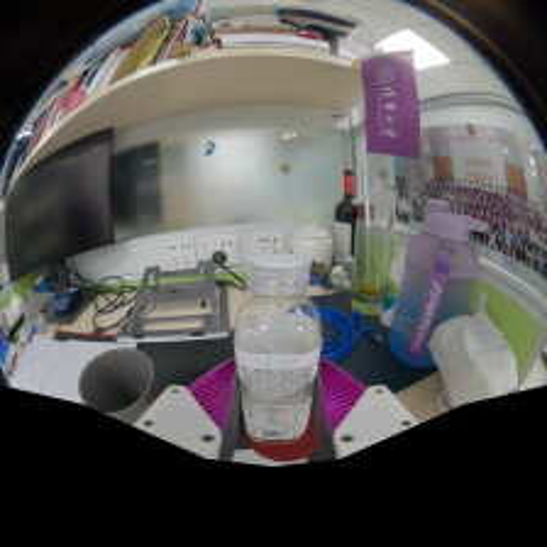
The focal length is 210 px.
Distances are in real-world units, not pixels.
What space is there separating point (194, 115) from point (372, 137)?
1.385 feet

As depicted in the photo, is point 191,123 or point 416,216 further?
point 191,123

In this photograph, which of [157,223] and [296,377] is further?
[157,223]

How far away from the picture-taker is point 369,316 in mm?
375

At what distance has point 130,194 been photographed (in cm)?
44.6

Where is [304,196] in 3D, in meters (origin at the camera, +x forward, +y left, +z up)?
(0.541, -0.077, 0.202)

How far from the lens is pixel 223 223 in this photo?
53.2 cm

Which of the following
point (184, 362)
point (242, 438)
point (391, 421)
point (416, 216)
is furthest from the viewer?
point (416, 216)

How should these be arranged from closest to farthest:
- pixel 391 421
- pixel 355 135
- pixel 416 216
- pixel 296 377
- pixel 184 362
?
pixel 391 421 → pixel 296 377 → pixel 184 362 → pixel 416 216 → pixel 355 135

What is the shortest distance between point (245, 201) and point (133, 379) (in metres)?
0.47

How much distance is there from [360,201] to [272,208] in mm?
237

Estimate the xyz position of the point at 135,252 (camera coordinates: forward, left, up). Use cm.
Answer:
(48.5, 37.6, 5.3)

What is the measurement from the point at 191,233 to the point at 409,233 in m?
0.49

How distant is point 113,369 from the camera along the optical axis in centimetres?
14.6

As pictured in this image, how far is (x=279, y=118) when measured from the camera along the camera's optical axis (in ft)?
1.44

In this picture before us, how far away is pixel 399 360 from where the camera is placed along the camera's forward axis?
255 mm

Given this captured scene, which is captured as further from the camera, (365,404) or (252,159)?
(252,159)

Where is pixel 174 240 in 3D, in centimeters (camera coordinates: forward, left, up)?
(48.7, 25.0, 7.9)

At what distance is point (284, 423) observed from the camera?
119mm

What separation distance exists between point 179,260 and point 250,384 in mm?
467

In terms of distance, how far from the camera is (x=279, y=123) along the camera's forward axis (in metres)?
0.45

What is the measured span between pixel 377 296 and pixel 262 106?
0.52 m

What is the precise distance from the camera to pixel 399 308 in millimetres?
260
